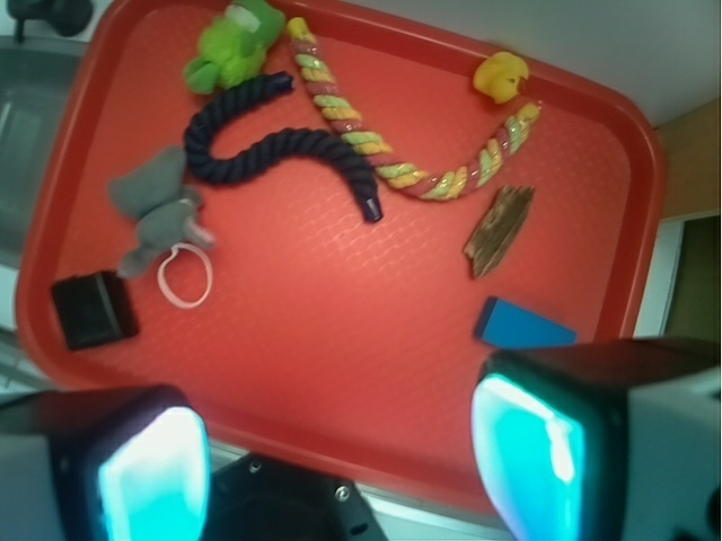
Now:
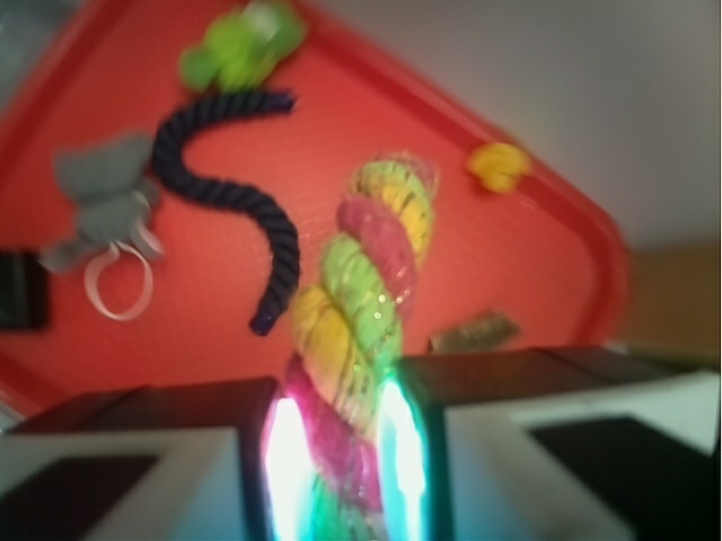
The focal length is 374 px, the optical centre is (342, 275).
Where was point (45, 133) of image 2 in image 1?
[91, 171]
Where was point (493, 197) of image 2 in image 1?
[503, 109]
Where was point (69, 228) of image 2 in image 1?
[133, 245]
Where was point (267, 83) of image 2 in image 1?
[264, 70]
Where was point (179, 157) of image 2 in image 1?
[210, 155]
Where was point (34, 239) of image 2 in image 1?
[105, 262]
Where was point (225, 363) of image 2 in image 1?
[293, 327]
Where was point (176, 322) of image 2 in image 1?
[243, 301]
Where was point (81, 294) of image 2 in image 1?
[158, 296]
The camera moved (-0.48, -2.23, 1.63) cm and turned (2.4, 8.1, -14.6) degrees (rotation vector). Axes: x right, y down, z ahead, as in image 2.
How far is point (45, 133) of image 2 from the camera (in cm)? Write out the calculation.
In image 1: (91, 171)
Lens distortion: too large to triangulate
Depth by eye ≈ 21.0 cm
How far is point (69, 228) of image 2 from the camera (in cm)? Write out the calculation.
In image 1: (133, 245)
Lens distortion: too large to triangulate
Depth by eye ≈ 21.2 cm
